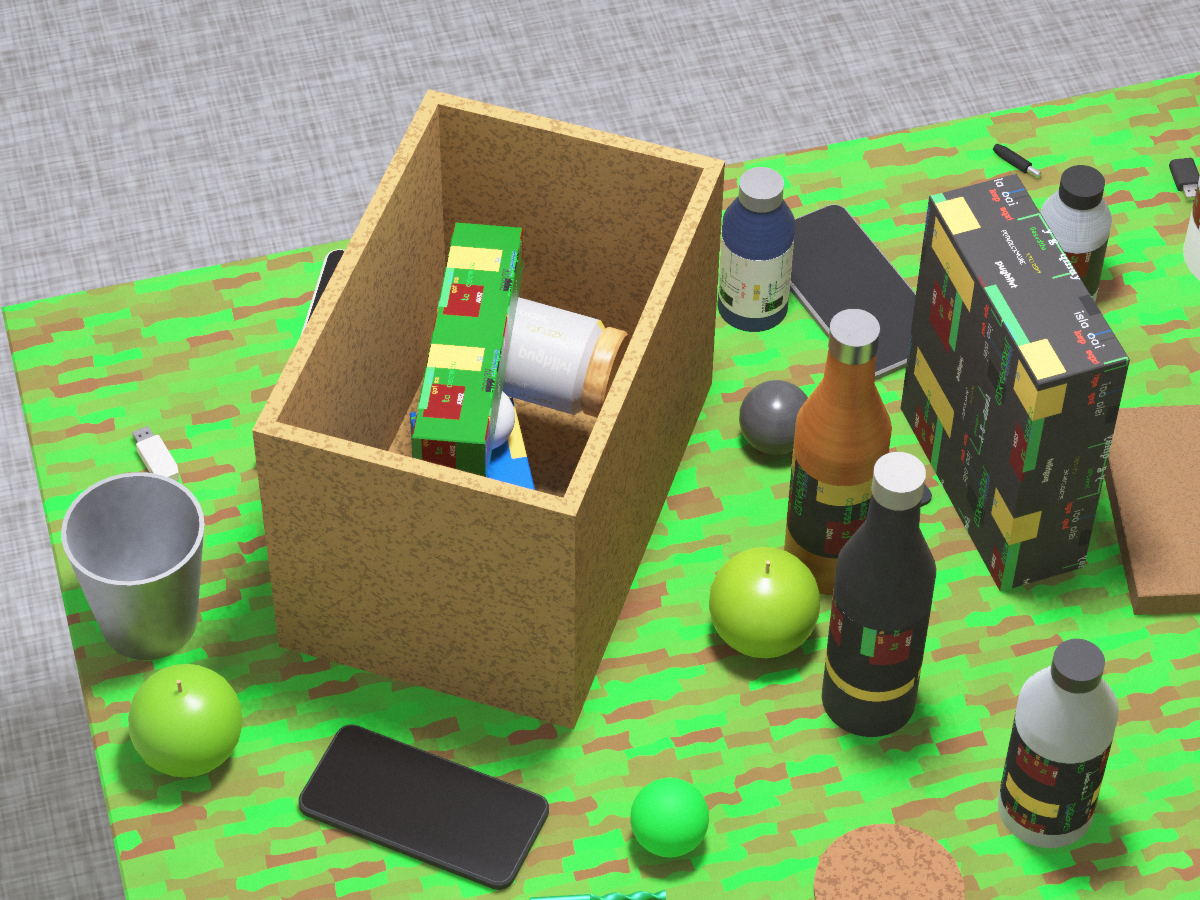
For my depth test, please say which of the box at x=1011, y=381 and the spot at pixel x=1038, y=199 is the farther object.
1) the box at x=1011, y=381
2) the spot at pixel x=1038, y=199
2
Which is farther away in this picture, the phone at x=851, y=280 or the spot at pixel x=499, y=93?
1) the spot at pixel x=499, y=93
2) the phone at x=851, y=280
1
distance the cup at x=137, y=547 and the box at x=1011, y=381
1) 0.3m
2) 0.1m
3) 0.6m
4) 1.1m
3
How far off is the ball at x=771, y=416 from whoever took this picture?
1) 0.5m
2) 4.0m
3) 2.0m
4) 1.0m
3
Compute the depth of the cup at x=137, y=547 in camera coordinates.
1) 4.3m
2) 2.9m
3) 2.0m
3
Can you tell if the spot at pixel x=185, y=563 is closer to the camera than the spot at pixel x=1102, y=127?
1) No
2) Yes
2
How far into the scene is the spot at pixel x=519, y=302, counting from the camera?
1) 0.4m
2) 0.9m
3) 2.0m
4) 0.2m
3
